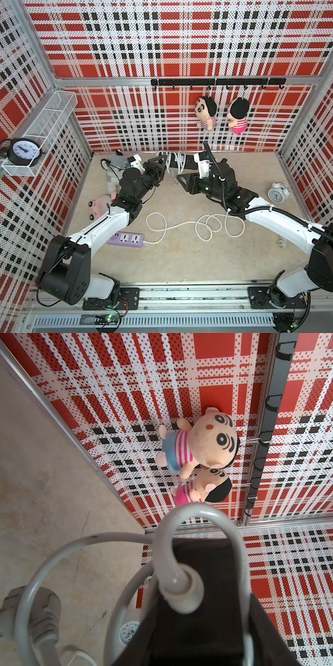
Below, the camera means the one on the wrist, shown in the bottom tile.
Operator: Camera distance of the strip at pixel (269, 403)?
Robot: 31.7 centimeters.
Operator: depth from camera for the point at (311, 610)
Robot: 60.3 centimeters.
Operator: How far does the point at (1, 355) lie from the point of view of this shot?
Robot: 36.0 centimeters.
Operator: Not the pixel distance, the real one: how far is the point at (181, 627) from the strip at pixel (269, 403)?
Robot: 37.7 centimeters.
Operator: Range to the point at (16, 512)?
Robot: 35.6 centimeters.
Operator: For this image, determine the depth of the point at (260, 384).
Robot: 34.8 centimeters.
